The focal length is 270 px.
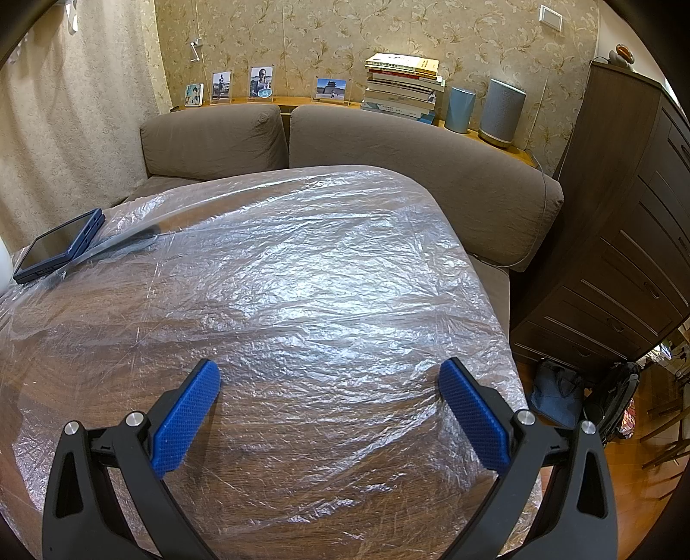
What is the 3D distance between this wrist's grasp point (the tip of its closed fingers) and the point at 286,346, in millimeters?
28

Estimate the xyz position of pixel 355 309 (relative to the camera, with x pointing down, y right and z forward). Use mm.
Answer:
(10, 11, 130)

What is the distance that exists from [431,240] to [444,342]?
0.08m

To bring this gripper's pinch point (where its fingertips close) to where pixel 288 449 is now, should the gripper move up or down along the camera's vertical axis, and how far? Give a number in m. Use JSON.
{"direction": "down", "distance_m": 0.025}

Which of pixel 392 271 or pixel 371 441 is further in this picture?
pixel 392 271

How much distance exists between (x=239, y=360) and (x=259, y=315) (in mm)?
25

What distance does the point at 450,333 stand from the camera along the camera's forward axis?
0.396 ft

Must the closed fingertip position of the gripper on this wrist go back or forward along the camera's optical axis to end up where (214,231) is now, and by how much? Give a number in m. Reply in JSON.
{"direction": "forward", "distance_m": 0.039}

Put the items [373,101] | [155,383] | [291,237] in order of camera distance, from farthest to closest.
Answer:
[373,101] > [291,237] > [155,383]

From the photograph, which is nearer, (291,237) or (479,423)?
(479,423)

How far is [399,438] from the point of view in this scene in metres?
0.09

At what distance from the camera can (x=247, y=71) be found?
2.703 feet

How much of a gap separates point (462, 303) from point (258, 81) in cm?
120.7

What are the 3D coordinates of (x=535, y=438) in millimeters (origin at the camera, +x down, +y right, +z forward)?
(44, 59, 51)

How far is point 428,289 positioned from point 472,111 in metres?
0.89

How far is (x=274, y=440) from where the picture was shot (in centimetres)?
8.9

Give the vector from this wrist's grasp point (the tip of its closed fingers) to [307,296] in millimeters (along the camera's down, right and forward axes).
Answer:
(-33, -14, 6)

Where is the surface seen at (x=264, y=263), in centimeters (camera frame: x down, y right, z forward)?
(-1.5, -4.0, 14.9)

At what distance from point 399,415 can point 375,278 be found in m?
0.07

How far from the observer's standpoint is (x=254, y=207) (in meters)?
0.18

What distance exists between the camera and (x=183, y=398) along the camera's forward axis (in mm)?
76

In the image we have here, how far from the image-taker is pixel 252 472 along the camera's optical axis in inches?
3.15

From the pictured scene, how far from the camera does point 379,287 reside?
14.1 centimetres

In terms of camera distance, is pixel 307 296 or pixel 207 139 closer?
pixel 307 296

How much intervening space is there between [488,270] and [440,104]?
0.59 metres

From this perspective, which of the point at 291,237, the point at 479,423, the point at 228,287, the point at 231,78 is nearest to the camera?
the point at 479,423

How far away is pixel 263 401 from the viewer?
0.325 feet
